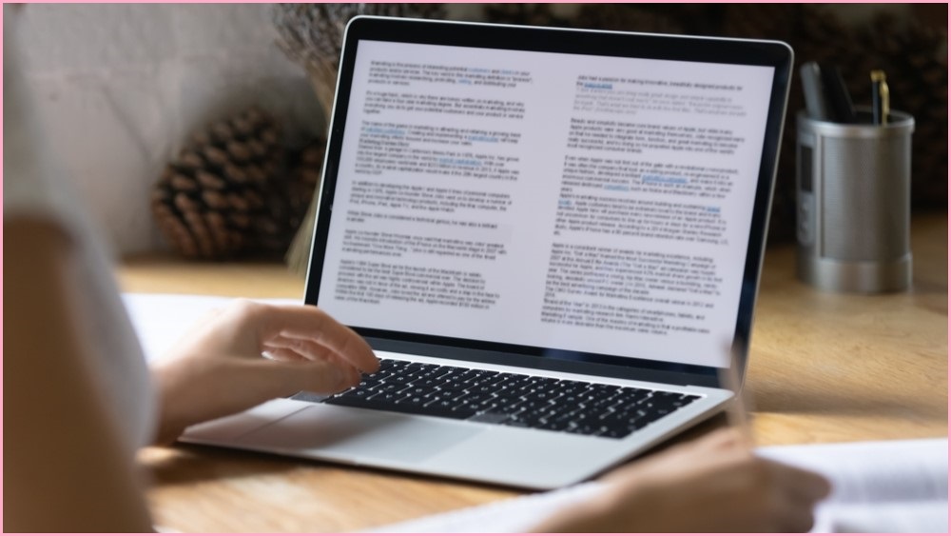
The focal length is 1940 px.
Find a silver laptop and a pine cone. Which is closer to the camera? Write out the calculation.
Silver laptop: pixel (534, 246), depth ≈ 121.1 cm
Pine cone: pixel (222, 190), depth ≈ 164.2 cm
Compare the depths: 121.1 < 164.2
Closer to the camera: silver laptop
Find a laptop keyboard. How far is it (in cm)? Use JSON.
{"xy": [509, 399], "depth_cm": 112.3}
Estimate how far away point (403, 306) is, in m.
1.238
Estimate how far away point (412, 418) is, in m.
1.095
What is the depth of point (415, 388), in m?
1.146
